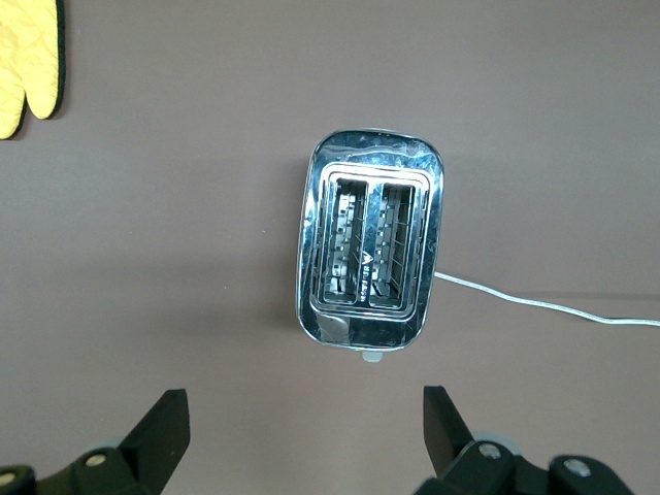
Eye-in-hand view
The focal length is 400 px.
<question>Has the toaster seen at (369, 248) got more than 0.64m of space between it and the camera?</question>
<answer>No</answer>
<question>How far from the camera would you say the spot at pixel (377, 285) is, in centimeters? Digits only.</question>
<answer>48.5</answer>
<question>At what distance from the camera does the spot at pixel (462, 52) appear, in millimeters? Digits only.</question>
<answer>599</answer>
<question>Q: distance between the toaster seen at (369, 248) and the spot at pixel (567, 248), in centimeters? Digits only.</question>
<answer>37.5</answer>
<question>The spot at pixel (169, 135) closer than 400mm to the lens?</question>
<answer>No</answer>
